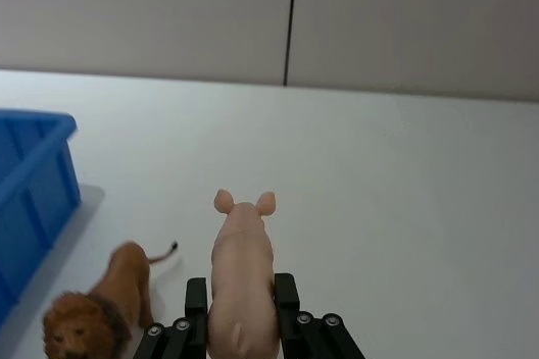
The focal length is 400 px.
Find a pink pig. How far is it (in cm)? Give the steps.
Location: (243, 244)
Edge pixels: (211, 280), (273, 280)
Apparent size = 273 − 211 = 62 px
Physical size ≈ 2.5 cm
Depth = focal length × physical size / apparent size = 400 × 2.5 / 62 = 16.1 cm
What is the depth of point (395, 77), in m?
0.49
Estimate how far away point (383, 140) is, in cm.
39.9
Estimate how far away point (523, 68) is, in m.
0.45
